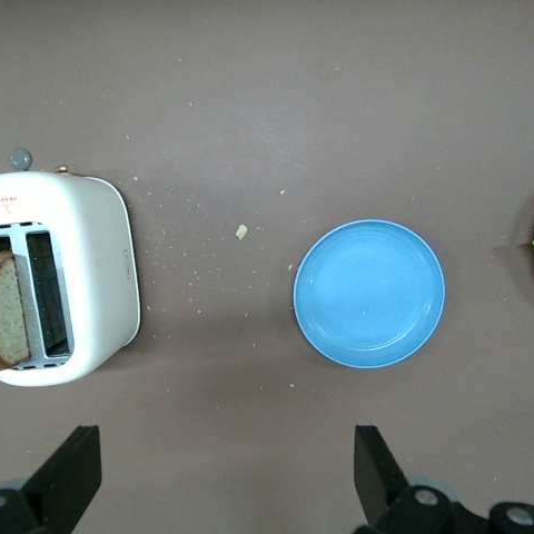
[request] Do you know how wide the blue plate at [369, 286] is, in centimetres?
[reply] 19.8 centimetres.
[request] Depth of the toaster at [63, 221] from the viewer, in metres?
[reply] 0.423 metres.
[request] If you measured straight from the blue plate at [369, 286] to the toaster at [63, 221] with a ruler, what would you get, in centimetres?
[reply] 38.3 centimetres.
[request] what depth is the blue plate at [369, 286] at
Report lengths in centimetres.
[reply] 58.0 centimetres.
